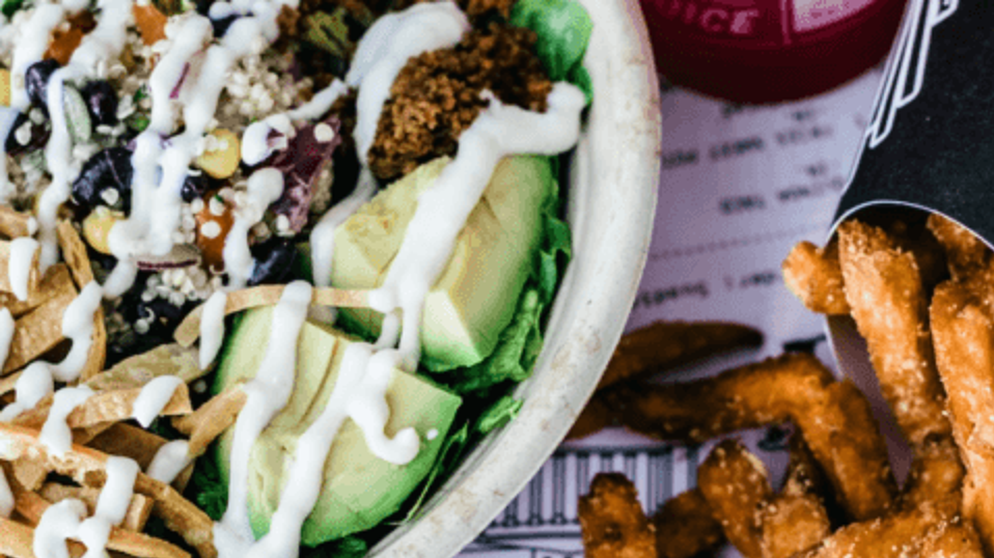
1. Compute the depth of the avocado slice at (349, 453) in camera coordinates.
It's roughly 377 millimeters from the lens.
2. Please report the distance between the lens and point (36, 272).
Somewhere near 385 millimeters.
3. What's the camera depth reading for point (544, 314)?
Approximately 402 millimeters.
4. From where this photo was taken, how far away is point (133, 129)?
It's 400 millimeters away.
